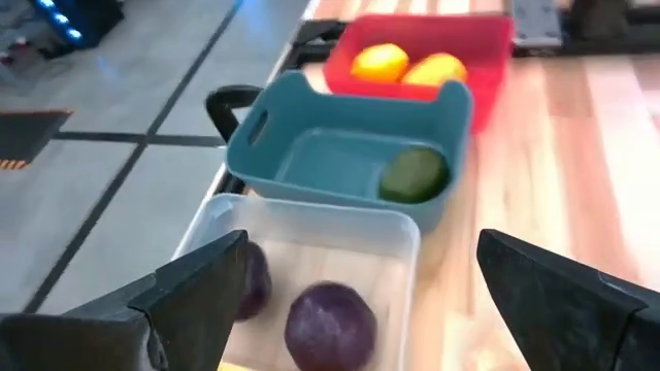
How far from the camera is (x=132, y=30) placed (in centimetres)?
276.2

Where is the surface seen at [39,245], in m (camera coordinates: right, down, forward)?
(-1.370, 0.265, 1.543)

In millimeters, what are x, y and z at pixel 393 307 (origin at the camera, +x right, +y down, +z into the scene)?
(50, 98, 275)

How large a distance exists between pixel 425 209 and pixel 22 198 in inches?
90.54

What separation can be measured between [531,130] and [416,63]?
0.172m

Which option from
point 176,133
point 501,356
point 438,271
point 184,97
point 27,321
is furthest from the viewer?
point 184,97

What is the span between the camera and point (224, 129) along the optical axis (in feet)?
1.530

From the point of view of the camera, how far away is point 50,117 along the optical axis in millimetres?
2169

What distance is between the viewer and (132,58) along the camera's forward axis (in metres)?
2.474

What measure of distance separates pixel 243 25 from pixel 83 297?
1986mm

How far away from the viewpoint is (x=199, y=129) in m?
1.802

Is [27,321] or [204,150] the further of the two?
[204,150]

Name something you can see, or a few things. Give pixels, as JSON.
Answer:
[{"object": "clear basket", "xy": [309, 247]}]

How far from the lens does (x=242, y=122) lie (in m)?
0.325

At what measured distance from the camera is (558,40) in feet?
1.255

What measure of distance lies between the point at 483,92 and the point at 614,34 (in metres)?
0.196

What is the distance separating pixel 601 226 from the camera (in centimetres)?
27.6

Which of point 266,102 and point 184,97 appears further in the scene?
point 184,97
